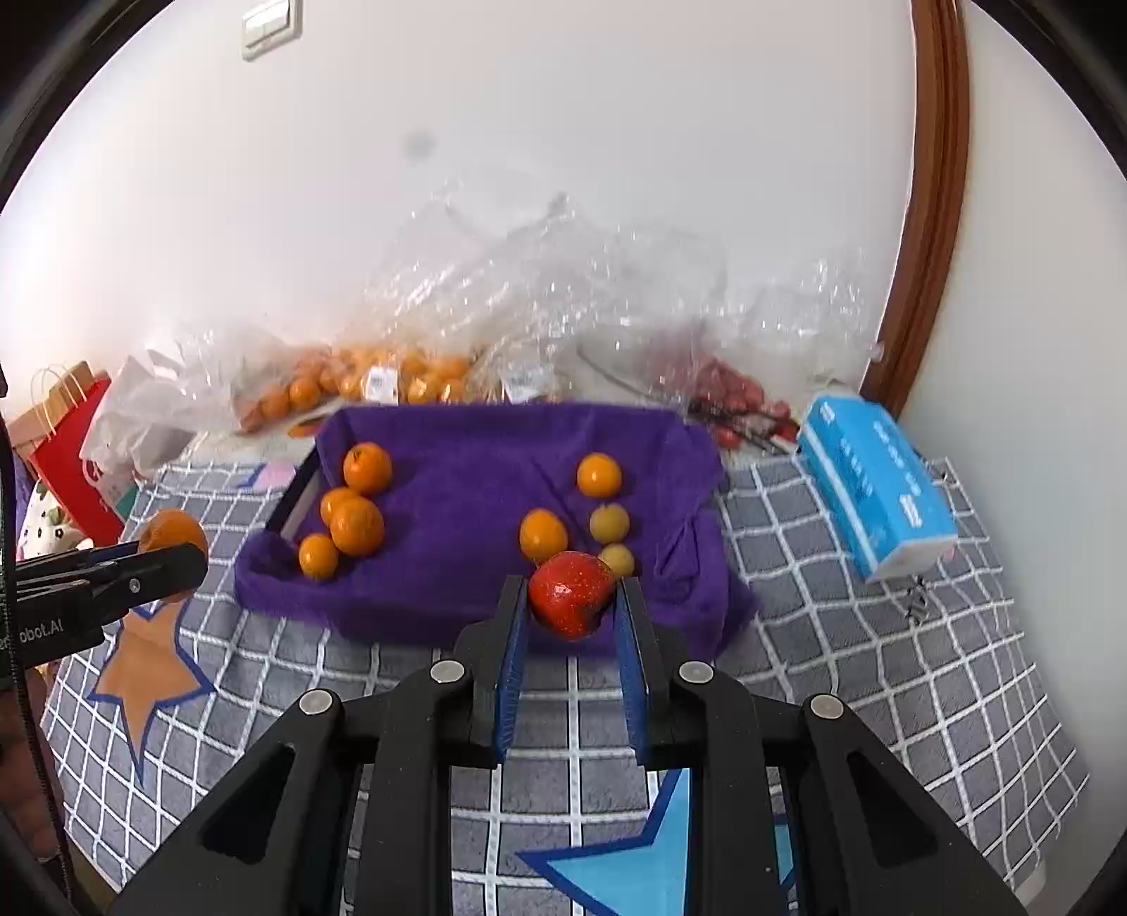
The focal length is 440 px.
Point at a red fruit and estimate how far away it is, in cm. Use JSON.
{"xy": [573, 586], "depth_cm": 10.7}
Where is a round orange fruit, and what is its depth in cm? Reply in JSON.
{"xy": [358, 523], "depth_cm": 27.9}
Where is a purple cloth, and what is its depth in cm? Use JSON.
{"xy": [475, 468], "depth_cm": 36.1}
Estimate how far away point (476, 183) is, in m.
0.38
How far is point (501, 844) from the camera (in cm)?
16.1
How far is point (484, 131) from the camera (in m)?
0.34
